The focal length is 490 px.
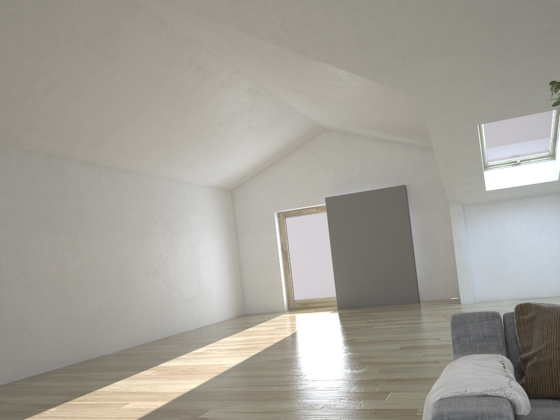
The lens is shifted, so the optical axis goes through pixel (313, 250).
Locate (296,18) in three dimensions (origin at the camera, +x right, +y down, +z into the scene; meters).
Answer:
(-0.17, -2.24, 4.70)

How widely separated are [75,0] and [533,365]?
4780 millimetres

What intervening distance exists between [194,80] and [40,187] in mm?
2413

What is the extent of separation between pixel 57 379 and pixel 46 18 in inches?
146

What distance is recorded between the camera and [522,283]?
7993mm

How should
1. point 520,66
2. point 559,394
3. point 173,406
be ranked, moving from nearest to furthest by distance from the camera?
point 559,394, point 173,406, point 520,66

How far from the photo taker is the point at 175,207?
8.82m

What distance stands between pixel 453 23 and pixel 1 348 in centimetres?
596

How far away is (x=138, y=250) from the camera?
7773 millimetres

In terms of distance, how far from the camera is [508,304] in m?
7.47

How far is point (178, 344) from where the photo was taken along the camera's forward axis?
7103mm

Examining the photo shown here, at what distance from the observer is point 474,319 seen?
6.59ft

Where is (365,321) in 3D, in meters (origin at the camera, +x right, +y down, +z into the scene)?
(0.78, 1.08, 7.38)

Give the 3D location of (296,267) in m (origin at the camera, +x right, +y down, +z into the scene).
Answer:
(-0.38, 0.37, 10.53)

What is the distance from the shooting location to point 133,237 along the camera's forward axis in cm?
770

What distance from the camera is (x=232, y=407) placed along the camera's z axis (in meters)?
3.50

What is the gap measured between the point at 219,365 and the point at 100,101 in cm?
348

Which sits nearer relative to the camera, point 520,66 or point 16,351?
point 520,66

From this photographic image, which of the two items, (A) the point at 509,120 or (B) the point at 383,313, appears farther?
(B) the point at 383,313

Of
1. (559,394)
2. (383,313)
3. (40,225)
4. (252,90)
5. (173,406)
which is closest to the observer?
(559,394)

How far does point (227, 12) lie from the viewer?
465 cm

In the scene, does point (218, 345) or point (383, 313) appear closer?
point (218, 345)

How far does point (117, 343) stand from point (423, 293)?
5.50m
